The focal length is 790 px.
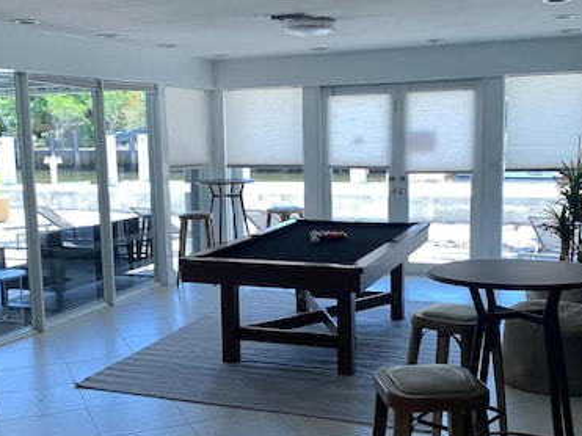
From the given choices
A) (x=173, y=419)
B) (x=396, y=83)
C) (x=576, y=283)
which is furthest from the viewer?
(x=396, y=83)

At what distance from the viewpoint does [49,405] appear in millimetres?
4616

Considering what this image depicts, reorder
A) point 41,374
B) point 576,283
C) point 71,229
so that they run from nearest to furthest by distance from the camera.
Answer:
point 576,283
point 41,374
point 71,229

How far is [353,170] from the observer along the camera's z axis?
8783 millimetres

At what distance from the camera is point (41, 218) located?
21.2 feet

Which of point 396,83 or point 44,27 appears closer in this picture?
point 44,27

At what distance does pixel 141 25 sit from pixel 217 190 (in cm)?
321

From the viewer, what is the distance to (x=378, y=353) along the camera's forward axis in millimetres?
5580

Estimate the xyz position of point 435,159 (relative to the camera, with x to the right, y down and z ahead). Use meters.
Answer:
(1.53, -0.62, 8.41)

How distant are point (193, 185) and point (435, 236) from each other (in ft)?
9.00

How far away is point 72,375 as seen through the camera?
5.20m

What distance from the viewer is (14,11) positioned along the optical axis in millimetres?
5167

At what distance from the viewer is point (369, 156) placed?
28.4ft

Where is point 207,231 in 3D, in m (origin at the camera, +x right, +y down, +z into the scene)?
(-0.88, 0.14, 8.29)

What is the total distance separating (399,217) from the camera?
28.3ft

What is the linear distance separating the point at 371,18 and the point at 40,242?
3.17 metres

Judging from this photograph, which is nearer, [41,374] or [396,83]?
[41,374]

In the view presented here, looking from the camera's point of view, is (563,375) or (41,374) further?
(41,374)

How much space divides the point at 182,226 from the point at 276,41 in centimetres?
219

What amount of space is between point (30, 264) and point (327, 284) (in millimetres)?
2823

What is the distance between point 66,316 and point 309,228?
2253 mm

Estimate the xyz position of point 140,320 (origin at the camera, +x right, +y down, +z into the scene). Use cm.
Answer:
(-130, 88, 673)

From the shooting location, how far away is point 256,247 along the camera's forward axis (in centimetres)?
584
